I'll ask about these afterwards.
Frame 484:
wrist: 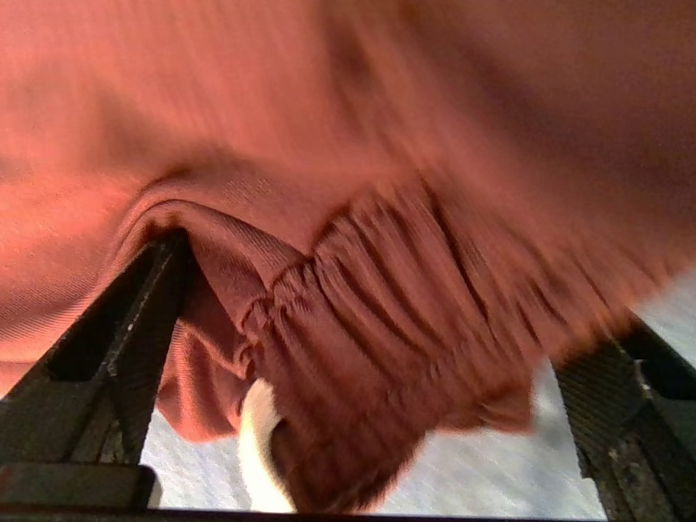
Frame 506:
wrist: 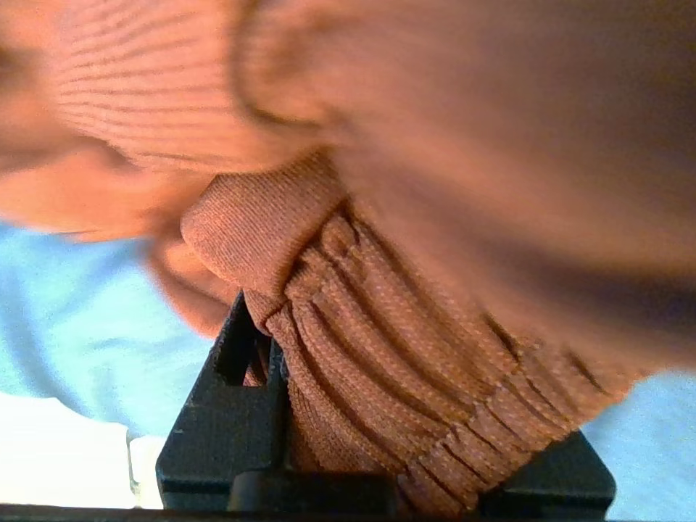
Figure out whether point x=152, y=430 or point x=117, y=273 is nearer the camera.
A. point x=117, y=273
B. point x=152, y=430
A. point x=117, y=273

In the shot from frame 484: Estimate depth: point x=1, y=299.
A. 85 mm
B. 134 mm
B. 134 mm

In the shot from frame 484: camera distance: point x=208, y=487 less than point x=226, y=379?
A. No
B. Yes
A. No

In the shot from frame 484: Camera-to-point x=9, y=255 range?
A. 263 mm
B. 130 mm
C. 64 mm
B. 130 mm

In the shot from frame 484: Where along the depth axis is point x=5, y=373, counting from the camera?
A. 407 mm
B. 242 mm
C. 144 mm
C. 144 mm

